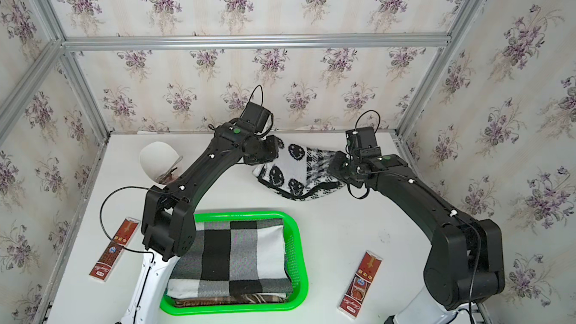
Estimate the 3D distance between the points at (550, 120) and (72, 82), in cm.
131.5
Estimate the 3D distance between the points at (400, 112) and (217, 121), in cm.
71.7
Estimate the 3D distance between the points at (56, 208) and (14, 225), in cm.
18.3
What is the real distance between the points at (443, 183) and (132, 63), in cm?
112.0
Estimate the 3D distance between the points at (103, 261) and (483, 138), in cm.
112.8
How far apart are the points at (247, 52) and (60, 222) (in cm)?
80.7
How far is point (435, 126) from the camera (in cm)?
108.1
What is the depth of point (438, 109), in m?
1.068
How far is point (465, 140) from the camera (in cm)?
94.0
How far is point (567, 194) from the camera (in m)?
0.659
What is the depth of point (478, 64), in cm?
89.3
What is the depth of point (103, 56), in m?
1.014
